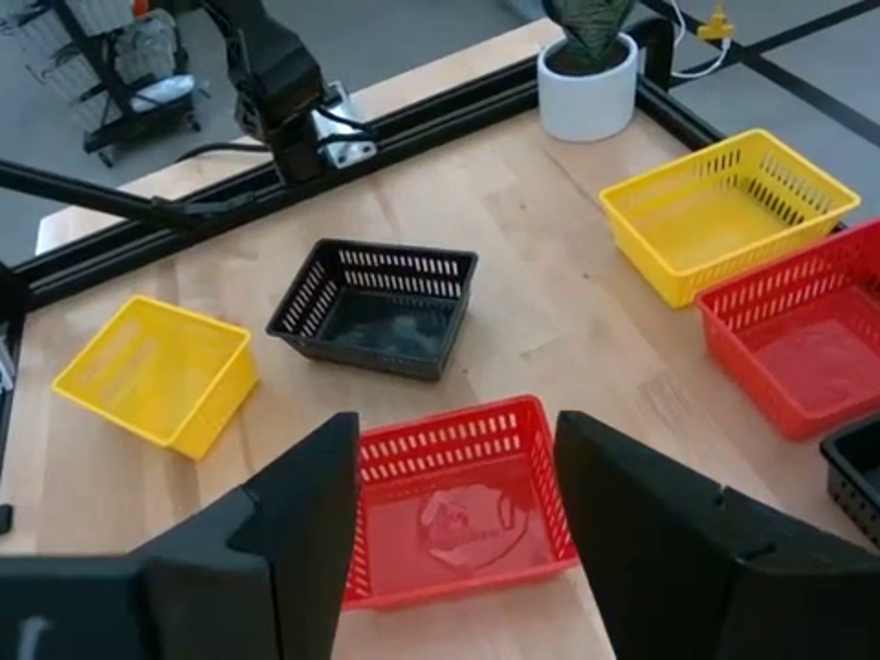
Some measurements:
Prompt: Using the black basket at (371, 310) as the anchor, say whether the red basket at (844, 327) is right or left of it in the image.
Response: right

Prompt: If we drive the gripper forward 21 cm, do the fingertips go past the point where they'd be even with the red basket at (844, 327)?
Response: nope

